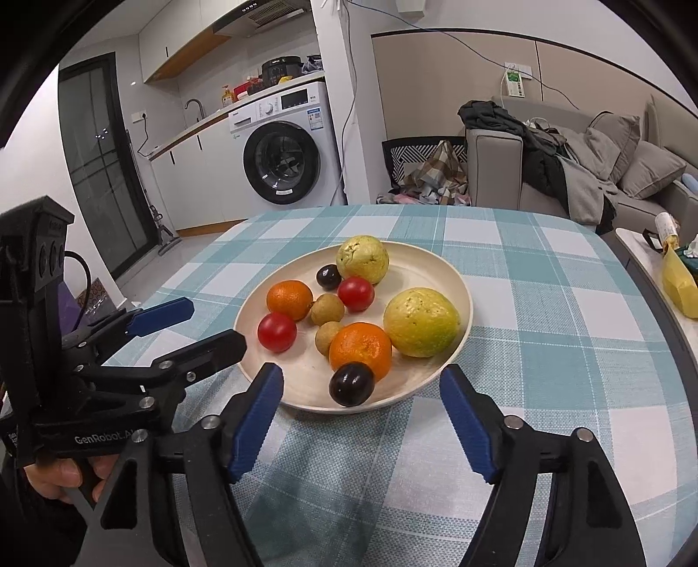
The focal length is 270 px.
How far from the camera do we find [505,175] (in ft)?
2.779

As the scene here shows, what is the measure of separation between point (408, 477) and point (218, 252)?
45.1 centimetres

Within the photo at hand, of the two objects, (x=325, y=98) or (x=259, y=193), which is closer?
(x=325, y=98)

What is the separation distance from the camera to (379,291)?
25.7cm

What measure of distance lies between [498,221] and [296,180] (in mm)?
1372

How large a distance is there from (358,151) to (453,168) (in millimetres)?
612

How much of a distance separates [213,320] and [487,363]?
0.282 meters

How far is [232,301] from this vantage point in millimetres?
296

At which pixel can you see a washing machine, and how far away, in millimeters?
(284,166), 1499 millimeters

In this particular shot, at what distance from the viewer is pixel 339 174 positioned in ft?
4.706

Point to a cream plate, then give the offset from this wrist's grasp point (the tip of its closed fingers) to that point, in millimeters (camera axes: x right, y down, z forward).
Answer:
[436,262], offset (71, -74, 118)

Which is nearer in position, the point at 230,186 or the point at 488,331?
the point at 488,331

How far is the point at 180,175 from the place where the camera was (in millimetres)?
1637

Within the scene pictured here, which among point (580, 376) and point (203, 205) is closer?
point (580, 376)

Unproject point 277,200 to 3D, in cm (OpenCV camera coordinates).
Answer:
(-49.8, -59.8, 145.4)

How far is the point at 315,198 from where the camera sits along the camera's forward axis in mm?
1555

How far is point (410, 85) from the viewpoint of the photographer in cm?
137.4

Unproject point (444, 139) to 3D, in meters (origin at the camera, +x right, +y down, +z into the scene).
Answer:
(0.526, -1.020, 1.408)

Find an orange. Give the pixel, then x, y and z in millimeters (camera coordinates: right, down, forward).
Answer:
(360, 349), at (-1, 30, 162)

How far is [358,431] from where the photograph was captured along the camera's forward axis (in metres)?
0.158
